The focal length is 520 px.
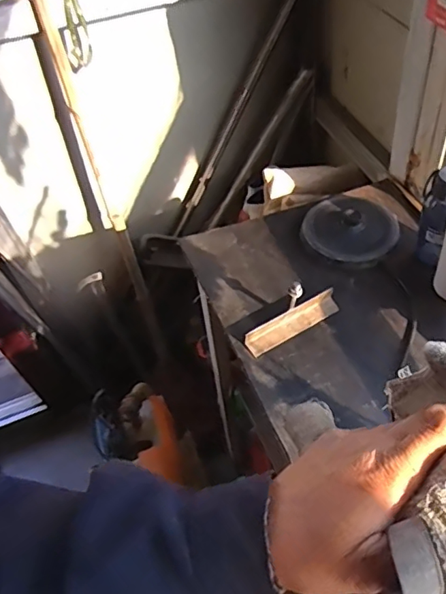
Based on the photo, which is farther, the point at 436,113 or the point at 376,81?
the point at 376,81

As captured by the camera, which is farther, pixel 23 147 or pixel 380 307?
pixel 23 147

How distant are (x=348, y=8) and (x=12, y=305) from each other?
88.0cm

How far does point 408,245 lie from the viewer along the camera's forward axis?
755 mm

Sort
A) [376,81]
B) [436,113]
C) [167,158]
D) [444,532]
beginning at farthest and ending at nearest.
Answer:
[167,158]
[376,81]
[436,113]
[444,532]

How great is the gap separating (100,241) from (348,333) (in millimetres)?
671

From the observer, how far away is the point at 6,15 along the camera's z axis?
859 millimetres

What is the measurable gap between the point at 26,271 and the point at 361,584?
1.019 metres

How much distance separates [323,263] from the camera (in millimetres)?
751

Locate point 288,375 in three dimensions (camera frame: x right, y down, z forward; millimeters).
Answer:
(86, 102, 662)

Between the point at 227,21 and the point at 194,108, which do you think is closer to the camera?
the point at 227,21

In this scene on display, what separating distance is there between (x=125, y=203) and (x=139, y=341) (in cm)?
35.7

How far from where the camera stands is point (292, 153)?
1.127 m

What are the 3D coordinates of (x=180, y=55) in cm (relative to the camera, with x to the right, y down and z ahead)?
(-7.0, -43.4, 98.6)

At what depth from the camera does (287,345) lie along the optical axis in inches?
26.92

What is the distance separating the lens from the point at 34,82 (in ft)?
3.096

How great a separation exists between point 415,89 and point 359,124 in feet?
0.801

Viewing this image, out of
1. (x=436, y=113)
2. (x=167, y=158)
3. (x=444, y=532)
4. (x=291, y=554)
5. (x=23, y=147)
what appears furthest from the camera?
(x=167, y=158)

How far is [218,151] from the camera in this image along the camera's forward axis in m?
1.123

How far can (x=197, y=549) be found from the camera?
0.286 m

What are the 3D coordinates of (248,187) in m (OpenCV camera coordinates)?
(0.059, -0.229, 1.119)

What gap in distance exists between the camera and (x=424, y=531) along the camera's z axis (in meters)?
0.242
